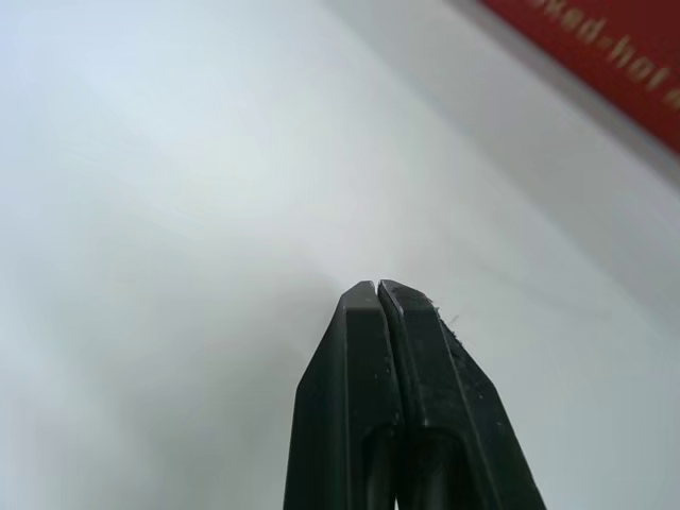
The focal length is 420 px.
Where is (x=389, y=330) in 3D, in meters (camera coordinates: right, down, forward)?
(0.009, 0.013, 0.073)

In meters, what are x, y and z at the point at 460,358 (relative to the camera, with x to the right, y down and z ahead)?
(0.020, 0.017, 0.068)

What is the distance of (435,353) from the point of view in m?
0.07

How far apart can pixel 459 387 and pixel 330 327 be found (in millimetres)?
26

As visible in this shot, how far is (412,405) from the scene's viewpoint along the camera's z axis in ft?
0.19

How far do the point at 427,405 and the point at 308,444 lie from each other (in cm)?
1.8

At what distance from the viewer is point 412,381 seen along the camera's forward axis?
6.1cm

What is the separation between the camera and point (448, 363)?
0.06 meters

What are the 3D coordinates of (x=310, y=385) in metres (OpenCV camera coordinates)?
(-0.004, 0.021, 0.068)

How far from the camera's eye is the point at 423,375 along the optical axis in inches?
2.43

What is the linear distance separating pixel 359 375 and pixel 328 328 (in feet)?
0.06

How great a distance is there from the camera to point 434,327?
70 millimetres

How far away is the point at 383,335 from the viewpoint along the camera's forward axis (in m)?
0.07

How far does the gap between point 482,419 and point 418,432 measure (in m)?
0.01

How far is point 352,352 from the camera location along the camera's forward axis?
0.07 m

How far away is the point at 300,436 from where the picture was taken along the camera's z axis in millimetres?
61
